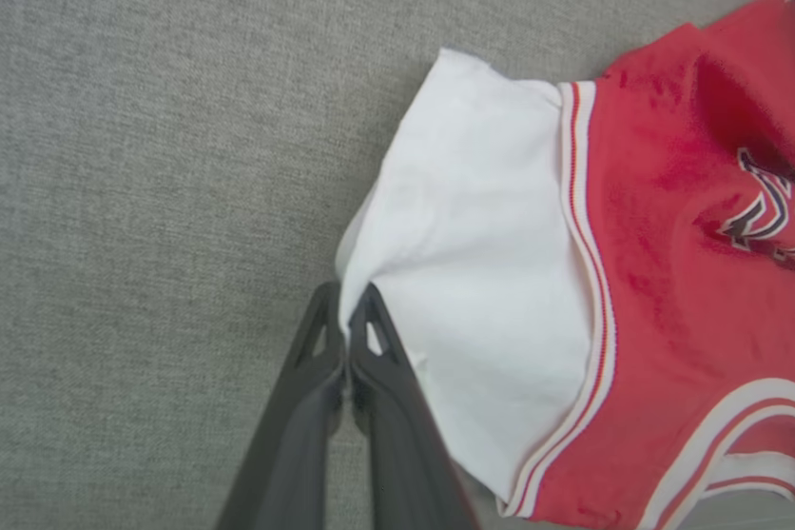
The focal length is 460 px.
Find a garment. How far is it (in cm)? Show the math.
Pixel: (735, 186)
Edges: (604, 74), (686, 513)
Size in pixels = √((686 - 604)² + (513 - 74)²) = 447 px
Real size ≈ 18.6 cm
Depth = focal length × real size / size in pixels = 460 × 18.6 / 447 = 19.1 cm
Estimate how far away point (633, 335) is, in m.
0.182
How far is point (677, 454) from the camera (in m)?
0.196
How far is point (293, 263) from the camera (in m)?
0.144
